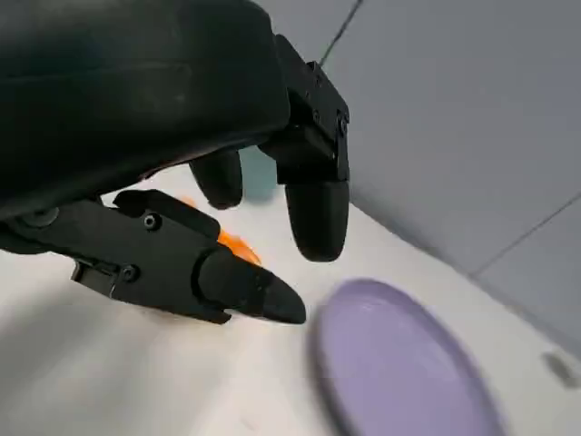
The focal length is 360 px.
how far apart pixel column 438, row 355 and the plate at pixel column 408, row 363
1) 51 mm
2) 26 mm
3) 13 mm
-> 1)
Pick the farther one: pixel column 31, row 404 or the plate at pixel column 408, row 363.
1) pixel column 31, row 404
2) the plate at pixel column 408, row 363
-> 2)
From where this photo was taken, how far away is pixel column 170, row 386?
1) 209 mm
2) 106 mm
-> 1)
Check the photo: how much farther is pixel column 438, row 156 than pixel column 464, row 59?
1) 74 mm
2) 26 mm
3) 44 mm
4) 125 mm
-> 1)
Work out how far pixel column 438, row 355 is from the camera's viewpoint.
1) 736 mm
2) 372 mm
-> 2)
How far back from the lens is pixel column 342, row 14?
1) 219 mm
2) 1470 mm
3) 413 mm
4) 779 mm
-> 3)
Any idea how far pixel column 464, row 59 is from pixel column 438, row 156?
1) 80 mm
2) 125 mm
-> 2)
I'd like the distance from the camera to pixel column 401, row 278.
1) 454 mm
2) 210 mm
-> 1)
